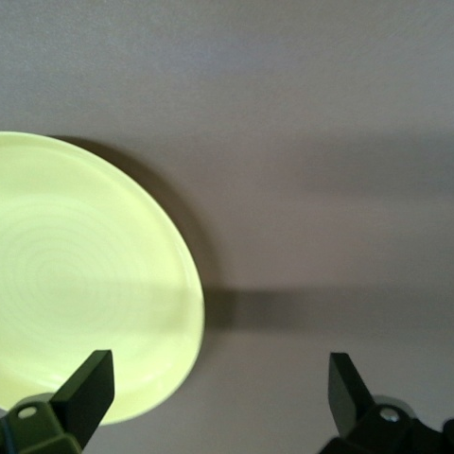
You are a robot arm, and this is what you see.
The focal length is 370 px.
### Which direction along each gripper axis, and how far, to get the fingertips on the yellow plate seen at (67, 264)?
95 millimetres left / 33 millimetres up / 55 millimetres forward.

